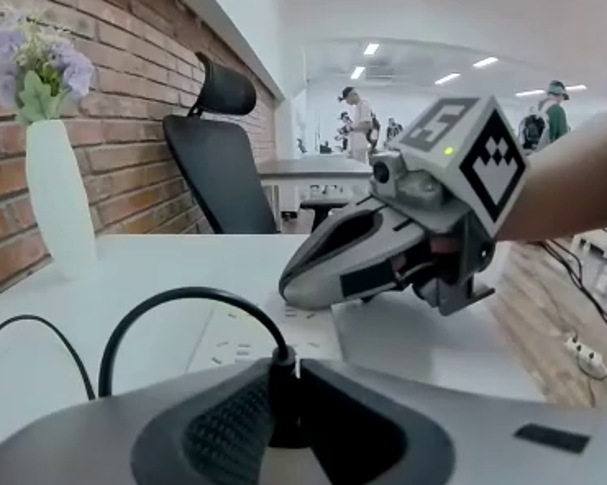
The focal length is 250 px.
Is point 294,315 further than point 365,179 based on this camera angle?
No

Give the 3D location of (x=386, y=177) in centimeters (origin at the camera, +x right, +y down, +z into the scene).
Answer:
(6.6, -5.1, 18.9)

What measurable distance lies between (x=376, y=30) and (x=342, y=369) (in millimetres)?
3279

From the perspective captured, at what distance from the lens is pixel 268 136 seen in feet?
7.521

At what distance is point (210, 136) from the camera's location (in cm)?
73.2

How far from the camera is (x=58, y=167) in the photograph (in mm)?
217

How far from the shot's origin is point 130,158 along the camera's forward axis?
1.684 ft

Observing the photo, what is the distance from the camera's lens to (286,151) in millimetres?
2783

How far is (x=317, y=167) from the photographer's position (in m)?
1.447

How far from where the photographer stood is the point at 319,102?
3.936m

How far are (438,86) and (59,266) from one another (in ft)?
17.286

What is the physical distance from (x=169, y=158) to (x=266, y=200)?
18.04 inches

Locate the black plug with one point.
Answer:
(279, 407)

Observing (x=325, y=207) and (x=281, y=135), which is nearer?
(x=325, y=207)

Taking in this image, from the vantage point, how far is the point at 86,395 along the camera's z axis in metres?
0.124

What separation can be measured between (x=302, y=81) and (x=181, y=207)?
2.486 meters

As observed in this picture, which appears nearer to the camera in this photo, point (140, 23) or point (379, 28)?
point (140, 23)

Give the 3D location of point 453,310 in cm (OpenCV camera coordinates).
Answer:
(13.4, 6.1, 20.1)
